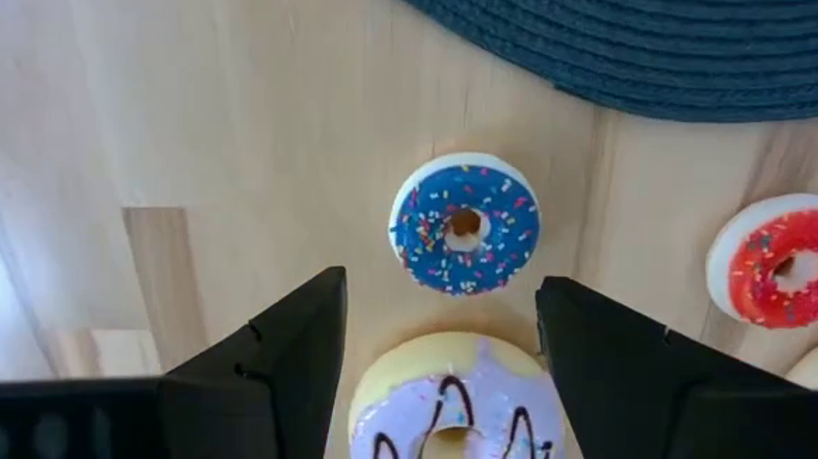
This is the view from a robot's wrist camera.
### Which way should the end effector shift to line up with the tiny red donut at column 777, row 270, left or right? Answer in a sentence.
I'm going with right.

### What two moves in the plane perpendicular to the gripper's axis would put the TCP in line with the tiny blue donut at column 465, row 211 (cm)? Answer in a sentence.
Move the gripper 0.9 centimetres right and 0.5 centimetres up.

### How far forward of the tool tip is the tiny red donut at column 777, row 270, along the tool axis (cm)? Tell me briefly.
About 4.4 centimetres.

